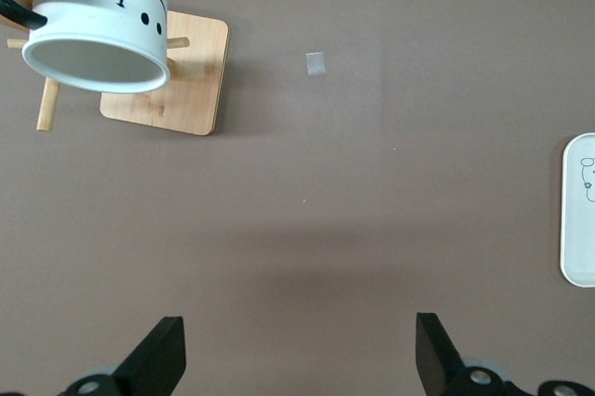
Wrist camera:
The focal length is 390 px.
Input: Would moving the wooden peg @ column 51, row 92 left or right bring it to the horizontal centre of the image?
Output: Right.
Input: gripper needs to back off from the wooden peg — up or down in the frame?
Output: Down.
